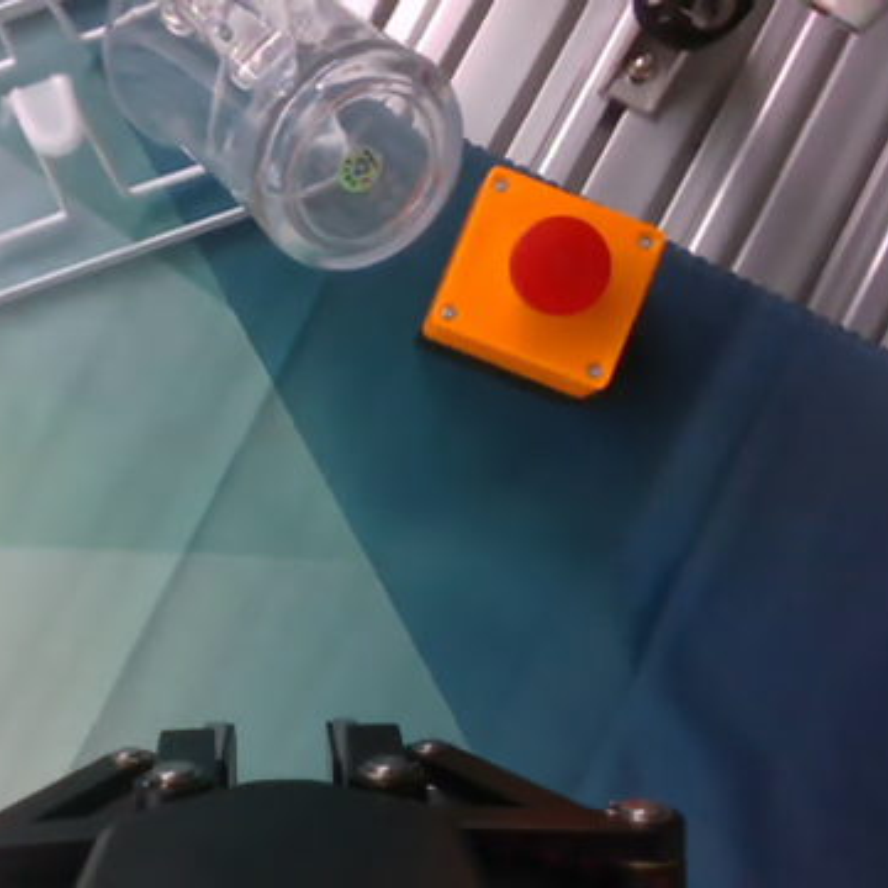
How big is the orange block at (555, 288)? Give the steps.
Physical size ≈ 7.8 cm
Opposite edges: (457, 249), (633, 319)
Size in the image = √((633 − 457)² + (319 − 249)²) = 189 px
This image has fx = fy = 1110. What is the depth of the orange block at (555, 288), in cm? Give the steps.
Distance = focal length × physical size ÷ size in the image = 1110 × 7.8 ÷ 189 = 45.8 cm
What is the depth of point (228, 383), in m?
0.523
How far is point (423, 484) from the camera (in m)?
0.520
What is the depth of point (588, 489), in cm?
52.0
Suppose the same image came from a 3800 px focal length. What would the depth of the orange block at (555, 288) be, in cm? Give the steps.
Distance = focal length × physical size ÷ size in the image = 3800 × 7.8 ÷ 189 = 156.8 cm
